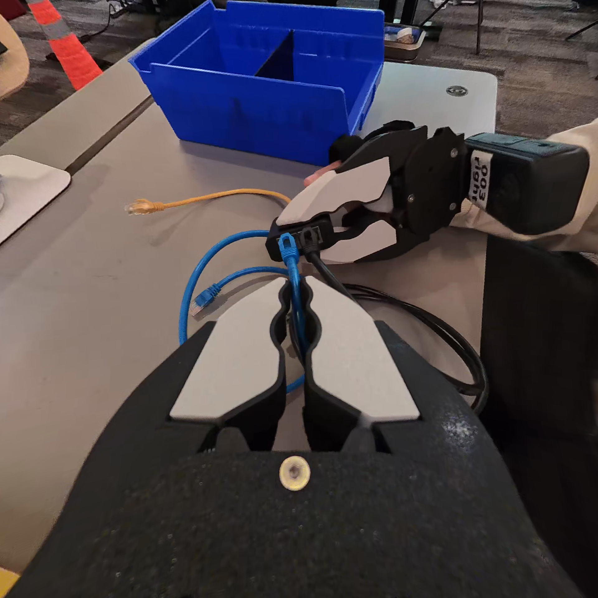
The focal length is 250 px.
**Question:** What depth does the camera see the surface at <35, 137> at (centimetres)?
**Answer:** ~43.1 cm

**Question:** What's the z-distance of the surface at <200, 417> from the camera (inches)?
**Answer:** ~2.5 in

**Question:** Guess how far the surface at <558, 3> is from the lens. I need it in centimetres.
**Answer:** ~220.2 cm

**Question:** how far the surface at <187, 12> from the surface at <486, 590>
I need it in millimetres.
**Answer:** ~3819 mm

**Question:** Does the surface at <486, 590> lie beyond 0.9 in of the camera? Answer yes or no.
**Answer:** Yes

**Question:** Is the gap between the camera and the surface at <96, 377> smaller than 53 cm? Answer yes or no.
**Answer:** Yes

